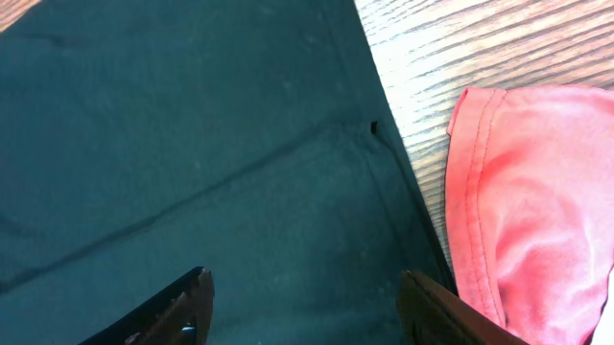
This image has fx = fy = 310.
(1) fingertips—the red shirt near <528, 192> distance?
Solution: Looks like 146 mm.
